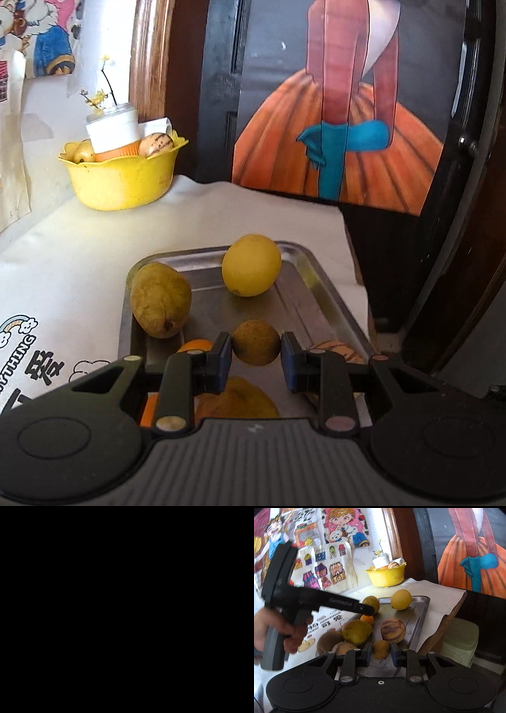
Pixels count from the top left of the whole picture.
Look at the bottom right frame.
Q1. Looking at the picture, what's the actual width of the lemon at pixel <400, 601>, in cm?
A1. ~6.0 cm

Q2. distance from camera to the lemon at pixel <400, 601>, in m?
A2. ~0.304 m

